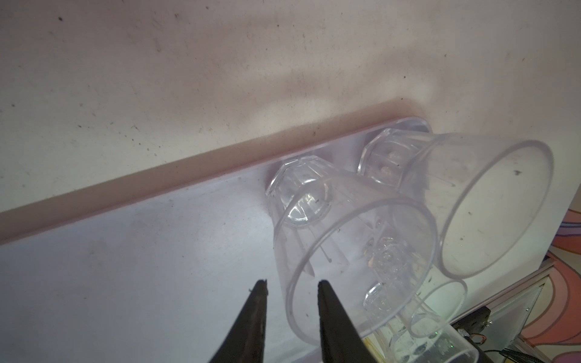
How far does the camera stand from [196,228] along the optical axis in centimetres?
15.6

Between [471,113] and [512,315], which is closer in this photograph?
[471,113]

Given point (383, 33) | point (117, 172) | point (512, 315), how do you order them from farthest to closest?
point (512, 315) > point (383, 33) > point (117, 172)

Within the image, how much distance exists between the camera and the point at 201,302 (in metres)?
0.183

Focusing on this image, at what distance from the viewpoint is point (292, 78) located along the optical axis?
0.461ft

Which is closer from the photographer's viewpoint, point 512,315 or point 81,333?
point 81,333

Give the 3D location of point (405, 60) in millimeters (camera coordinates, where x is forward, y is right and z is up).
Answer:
(163, 91, 88)

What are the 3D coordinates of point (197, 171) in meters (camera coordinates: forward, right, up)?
(0.143, -0.067, 0.005)

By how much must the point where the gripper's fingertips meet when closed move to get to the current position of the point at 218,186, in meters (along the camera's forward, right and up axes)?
(0.055, -0.053, 0.045)

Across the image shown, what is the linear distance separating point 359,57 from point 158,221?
18.4 centimetres

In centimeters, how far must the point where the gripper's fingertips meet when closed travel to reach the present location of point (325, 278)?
4.4

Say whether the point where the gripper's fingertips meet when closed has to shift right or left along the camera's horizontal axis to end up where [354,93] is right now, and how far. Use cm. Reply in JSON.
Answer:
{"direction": "right", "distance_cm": 4.9}

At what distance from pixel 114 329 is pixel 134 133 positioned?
0.154 metres

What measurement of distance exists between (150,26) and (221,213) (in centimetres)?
11.4

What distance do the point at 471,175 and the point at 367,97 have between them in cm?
9.3

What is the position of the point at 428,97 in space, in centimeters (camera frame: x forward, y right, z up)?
(18.4, 12.3, 6.8)

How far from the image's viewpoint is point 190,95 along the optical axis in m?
0.125

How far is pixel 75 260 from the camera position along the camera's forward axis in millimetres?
136

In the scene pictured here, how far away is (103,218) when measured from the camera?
0.132 m

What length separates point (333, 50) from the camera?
14.3 centimetres

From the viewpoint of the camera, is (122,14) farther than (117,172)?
No

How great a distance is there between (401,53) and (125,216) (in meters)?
0.231

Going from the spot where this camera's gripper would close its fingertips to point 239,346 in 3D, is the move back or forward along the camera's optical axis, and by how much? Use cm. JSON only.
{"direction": "back", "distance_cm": 3.4}

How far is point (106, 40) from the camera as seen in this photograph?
105 mm

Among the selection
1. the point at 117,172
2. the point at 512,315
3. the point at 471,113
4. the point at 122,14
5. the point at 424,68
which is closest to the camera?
the point at 122,14

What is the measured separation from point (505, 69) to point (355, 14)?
181 millimetres

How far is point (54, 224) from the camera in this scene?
0.126 m
